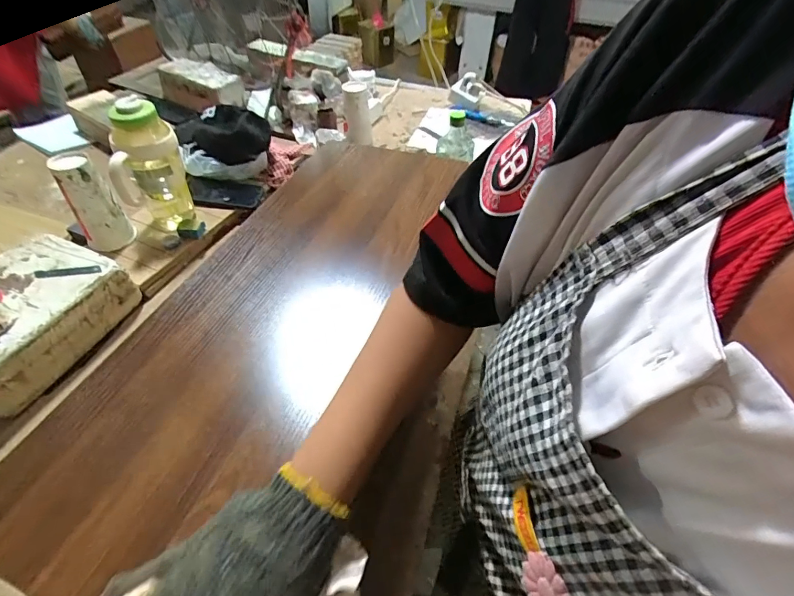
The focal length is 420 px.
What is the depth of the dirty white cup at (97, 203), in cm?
78.9
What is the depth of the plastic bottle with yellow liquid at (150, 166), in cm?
79.8
